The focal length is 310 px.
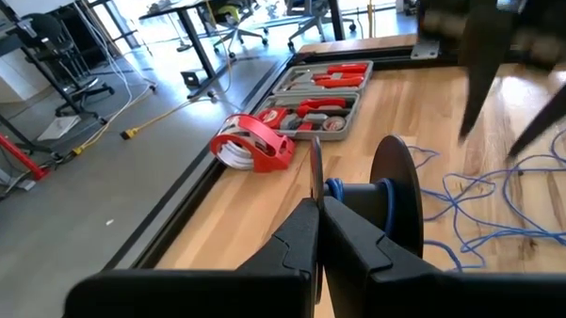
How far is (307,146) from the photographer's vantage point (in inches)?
22.00

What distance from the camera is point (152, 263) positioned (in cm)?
44.1

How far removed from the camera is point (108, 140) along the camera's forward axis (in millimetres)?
2964

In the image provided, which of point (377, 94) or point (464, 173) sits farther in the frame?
point (377, 94)

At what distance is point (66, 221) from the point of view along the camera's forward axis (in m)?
2.122

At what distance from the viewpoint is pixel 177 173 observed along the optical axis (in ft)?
7.200

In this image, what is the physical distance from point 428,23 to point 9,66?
16.498 ft

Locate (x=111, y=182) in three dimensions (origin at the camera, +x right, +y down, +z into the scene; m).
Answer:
(-1.330, 0.179, 2.362)

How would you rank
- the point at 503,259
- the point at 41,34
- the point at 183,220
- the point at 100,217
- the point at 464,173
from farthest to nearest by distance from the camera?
the point at 41,34
the point at 100,217
the point at 183,220
the point at 464,173
the point at 503,259

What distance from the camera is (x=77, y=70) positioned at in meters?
4.232

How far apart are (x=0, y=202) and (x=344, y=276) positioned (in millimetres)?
3545

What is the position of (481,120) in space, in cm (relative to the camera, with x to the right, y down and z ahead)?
(32.1, -6.2, 48.4)

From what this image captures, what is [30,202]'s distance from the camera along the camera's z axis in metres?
2.475

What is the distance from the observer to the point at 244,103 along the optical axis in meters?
2.763

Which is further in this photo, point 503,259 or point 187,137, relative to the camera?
point 187,137

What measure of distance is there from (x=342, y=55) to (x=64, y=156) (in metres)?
3.073

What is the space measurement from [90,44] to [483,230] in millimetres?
5510

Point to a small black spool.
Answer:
(396, 193)
